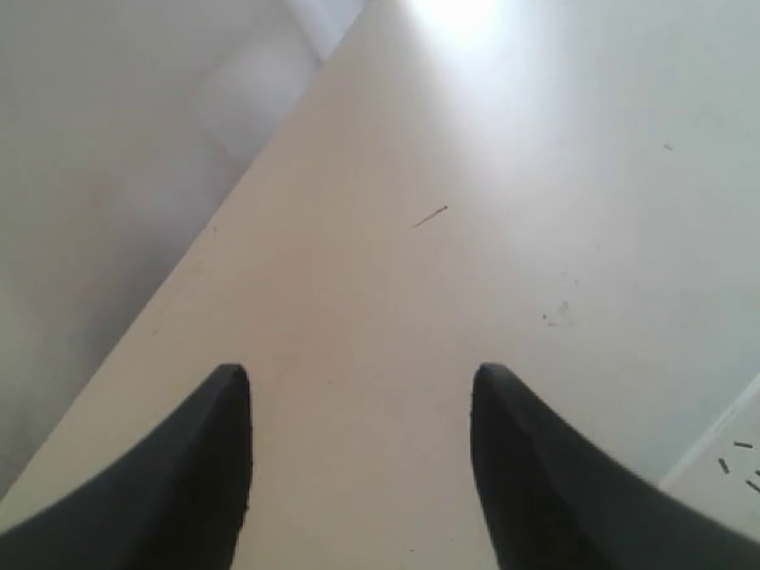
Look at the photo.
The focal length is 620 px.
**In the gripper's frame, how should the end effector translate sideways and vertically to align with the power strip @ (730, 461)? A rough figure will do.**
The gripper should go 170 mm to the right and 122 mm down.

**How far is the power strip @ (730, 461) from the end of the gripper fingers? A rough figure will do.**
248 mm, roughly.

